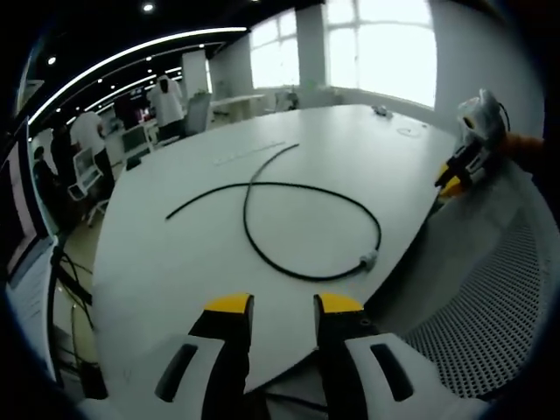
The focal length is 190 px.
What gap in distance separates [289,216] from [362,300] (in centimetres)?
20.7

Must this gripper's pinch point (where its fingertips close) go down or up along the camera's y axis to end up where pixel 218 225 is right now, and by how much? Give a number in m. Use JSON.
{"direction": "up", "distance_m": 0.032}

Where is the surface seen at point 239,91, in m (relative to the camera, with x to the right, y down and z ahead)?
(-1.123, -3.091, 3.928)

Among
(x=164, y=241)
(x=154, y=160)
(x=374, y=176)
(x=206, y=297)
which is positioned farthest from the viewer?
(x=154, y=160)

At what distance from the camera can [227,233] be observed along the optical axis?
33.5 centimetres

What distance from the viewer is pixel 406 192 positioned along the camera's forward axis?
1.313 ft

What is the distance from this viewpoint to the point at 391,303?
208 mm

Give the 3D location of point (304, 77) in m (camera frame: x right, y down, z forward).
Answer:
(0.345, -2.223, 2.460)

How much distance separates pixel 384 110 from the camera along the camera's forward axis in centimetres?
120.9

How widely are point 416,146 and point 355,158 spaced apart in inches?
18.00

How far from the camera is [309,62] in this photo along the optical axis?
87.19 inches

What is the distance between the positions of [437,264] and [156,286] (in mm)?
462

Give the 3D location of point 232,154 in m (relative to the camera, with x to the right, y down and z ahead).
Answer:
(-0.187, -0.211, 0.640)

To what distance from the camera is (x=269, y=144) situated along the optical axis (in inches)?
27.07

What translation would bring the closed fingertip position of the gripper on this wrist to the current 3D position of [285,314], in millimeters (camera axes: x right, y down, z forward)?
(0, 75, 99)

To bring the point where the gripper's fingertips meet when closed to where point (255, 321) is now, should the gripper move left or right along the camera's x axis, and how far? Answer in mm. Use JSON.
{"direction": "left", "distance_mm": 39}

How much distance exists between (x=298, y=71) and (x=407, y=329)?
3395mm

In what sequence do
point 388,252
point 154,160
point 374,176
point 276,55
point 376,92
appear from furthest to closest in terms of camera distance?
1. point 276,55
2. point 376,92
3. point 154,160
4. point 374,176
5. point 388,252

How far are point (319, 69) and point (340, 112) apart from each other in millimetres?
1658

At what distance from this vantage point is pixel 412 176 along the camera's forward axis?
465 millimetres

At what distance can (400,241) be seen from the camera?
0.289 m

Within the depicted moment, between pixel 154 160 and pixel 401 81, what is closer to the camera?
pixel 154 160

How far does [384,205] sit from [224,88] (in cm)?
554.9

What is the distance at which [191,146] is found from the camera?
801 mm

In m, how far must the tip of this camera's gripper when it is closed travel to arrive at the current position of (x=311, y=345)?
0.124

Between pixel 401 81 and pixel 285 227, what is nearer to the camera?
pixel 285 227

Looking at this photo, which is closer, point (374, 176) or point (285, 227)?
point (285, 227)
